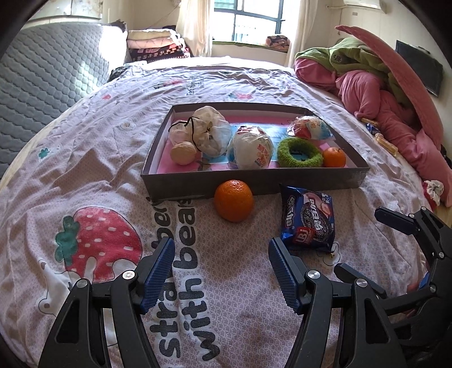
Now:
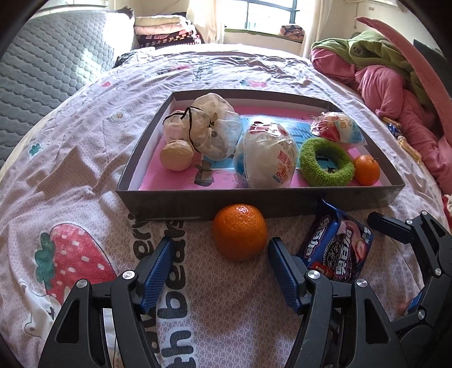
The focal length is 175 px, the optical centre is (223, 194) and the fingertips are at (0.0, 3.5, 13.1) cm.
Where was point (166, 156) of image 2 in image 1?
[176, 153]
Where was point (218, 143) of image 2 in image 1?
[213, 145]
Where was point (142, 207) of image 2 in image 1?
[159, 191]
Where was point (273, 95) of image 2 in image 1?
[257, 106]
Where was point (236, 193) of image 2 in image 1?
[229, 173]
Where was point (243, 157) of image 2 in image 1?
[234, 150]
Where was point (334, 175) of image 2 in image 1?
[304, 162]
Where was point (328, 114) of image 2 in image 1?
[301, 118]
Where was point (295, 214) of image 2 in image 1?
[274, 192]
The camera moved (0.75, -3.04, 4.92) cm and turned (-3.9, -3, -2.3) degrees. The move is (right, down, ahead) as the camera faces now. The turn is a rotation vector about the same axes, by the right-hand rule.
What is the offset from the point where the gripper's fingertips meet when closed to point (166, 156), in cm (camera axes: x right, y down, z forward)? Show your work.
Match in image 1: (176, 153)
Lens distortion: small
Without the rotation = (176, 153) rotated by (3.9, 3, 2.3) degrees = (187, 139)
Shift in x = 187 - 166 = 21 px
Pixels from centre = 187 - 223 = -36 px
Depth = (focal length × move right - pixels from centre × move ahead) / shift = (175 × 0.75 - (-36) × 4.92) / 21 = (131.25 - (-177.12)) / 21 = 308.37 / 21 = 14.7 cm
Right of the camera ≈ -5.1 cm
Down from the camera ≈ -3.4 cm
From the fingertips = (right, down, depth) - fingertips = (-5.1, -3.4, 14.7) - (0.0, 3.5, 13.1) = (-5.1, -6.9, 1.6) cm
Is that point where the fingertips would close? no
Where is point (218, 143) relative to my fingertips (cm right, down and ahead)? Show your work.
Match in image 1: (213, 145)
Lens distortion: too large to triangulate
Depth by eye ≈ 16.9 cm
Right of the camera = (x - centre x) × depth / focal length = (218 - 223) × 16.9 / 175 = -0.5 cm
Down from the camera = (y - centre y) × depth / focal length = (143 - 194) × 16.9 / 175 = -4.9 cm
From the fingertips = (right, down, depth) - fingertips = (-0.5, -4.9, 16.9) - (0.0, 3.5, 13.1) = (-0.5, -8.4, 3.8) cm
Is that point where the fingertips would close? no
